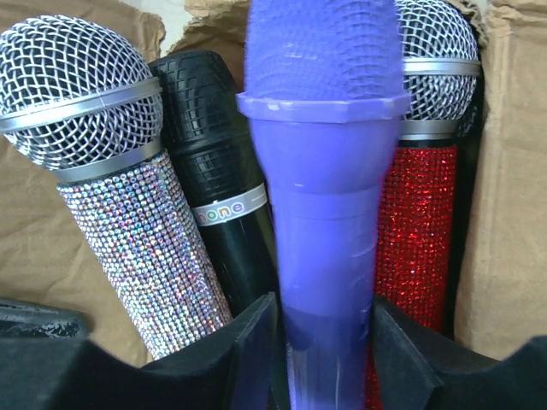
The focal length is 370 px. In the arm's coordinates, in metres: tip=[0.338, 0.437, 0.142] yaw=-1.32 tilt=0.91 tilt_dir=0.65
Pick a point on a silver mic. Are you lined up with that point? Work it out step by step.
Silver mic: at (131, 213)
Spot straight below the gripper: (322, 300)
Offset right in the picture ≈ -0.055 m
Offset up in the picture ≈ 0.033 m
Picture right, in the arm's axes = (cos(yaw), sin(yaw)) = (cos(-1.32), sin(-1.32)) = (0.248, -0.969)
Picture up, in the arm's axes = (-sin(yaw), cos(yaw)) = (0.969, 0.248)
Move = offset right × picture right + offset up × picture up = -0.055 × (0.248, -0.969) + 0.033 × (0.969, 0.248) = (0.018, 0.061) m
Goal = tip + move = (0.338, 0.437) + (0.018, 0.061) = (0.356, 0.498) m
Length of the move = √(0.018² + 0.061²) = 0.064 m
Lined up (within 0.02 m)? 0.064 ≥ 0.02, so no
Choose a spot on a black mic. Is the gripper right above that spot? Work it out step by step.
Black mic: at (216, 171)
Spot straight below the gripper: (322, 300)
Offset right in the picture ≈ -0.040 m
Offset up in the picture ≈ 0.052 m
Picture right, in the arm's axes = (cos(yaw), sin(yaw)) = (cos(-1.32), sin(-1.32)) = (0.248, -0.969)
Picture up, in the arm's axes = (-sin(yaw), cos(yaw)) = (0.969, 0.248)
Move = offset right × picture right + offset up × picture up = -0.040 × (0.248, -0.969) + 0.052 × (0.969, 0.248) = (0.040, 0.052) m
Goal = tip + move = (0.338, 0.437) + (0.040, 0.052) = (0.378, 0.489) m
Length of the move = √(0.040² + 0.052²) = 0.066 m
Lined up (within 0.02 m)? 0.066 ≥ 0.02, so no
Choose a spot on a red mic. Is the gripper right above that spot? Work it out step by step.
Red mic: at (417, 222)
Spot straight below the gripper: (322, 300)
Offset right in the picture ≈ 0.036 m
Offset up in the picture ≈ 0.030 m
Picture right, in the arm's axes = (cos(yaw), sin(yaw)) = (cos(-1.32), sin(-1.32)) = (0.248, -0.969)
Picture up, in the arm's axes = (-sin(yaw), cos(yaw)) = (0.969, 0.248)
Move = offset right × picture right + offset up × picture up = 0.036 × (0.248, -0.969) + 0.030 × (0.969, 0.248) = (0.038, -0.027) m
Goal = tip + move = (0.338, 0.437) + (0.038, -0.027) = (0.376, 0.410) m
Length of the move = √(0.038² + (-0.027)²) = 0.047 m
Lined up (within 0.02 m)? 0.047 ≥ 0.02, so no
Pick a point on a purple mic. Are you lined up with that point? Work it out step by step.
Purple mic: at (327, 188)
Spot straight below the gripper: (322, 300)
Offset right in the picture ≈ 0.023 m
Offset up in the picture ≈ 0.037 m
Picture right, in the arm's axes = (cos(yaw), sin(yaw)) = (cos(-1.32), sin(-1.32)) = (0.248, -0.969)
Picture up, in the arm's axes = (-sin(yaw), cos(yaw)) = (0.969, 0.248)
Move = offset right × picture right + offset up × picture up = 0.023 × (0.248, -0.969) + 0.037 × (0.969, 0.248) = (0.042, -0.013) m
Goal = tip + move = (0.338, 0.437) + (0.042, -0.013) = (0.380, 0.424) m
Length of the move = √(0.042² + (-0.013)²) = 0.044 m
Lined up (within 0.02 m)? 0.044 ≥ 0.02, so no
